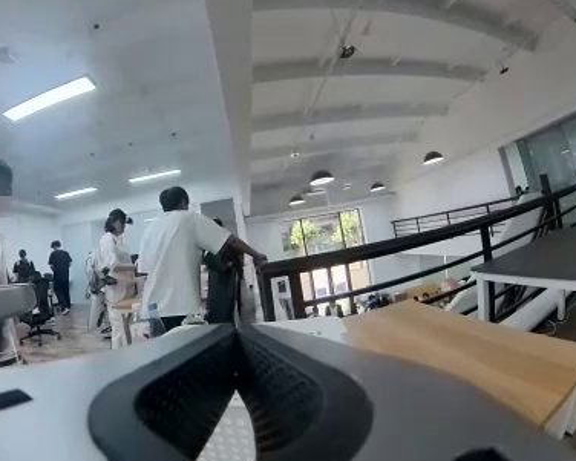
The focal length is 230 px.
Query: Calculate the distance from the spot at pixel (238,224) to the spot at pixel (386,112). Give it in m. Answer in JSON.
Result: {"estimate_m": 4.4}
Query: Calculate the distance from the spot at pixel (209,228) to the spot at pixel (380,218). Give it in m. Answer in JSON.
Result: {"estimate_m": 5.8}
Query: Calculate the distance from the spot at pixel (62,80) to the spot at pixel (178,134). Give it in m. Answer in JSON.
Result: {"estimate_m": 2.4}
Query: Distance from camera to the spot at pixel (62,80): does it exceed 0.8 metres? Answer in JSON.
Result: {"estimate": true}
